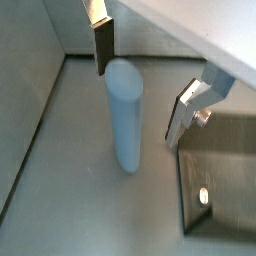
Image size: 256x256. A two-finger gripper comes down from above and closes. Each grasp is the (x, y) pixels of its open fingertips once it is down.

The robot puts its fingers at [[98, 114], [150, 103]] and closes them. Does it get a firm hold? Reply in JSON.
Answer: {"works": true}

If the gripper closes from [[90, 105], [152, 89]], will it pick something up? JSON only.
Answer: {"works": true}

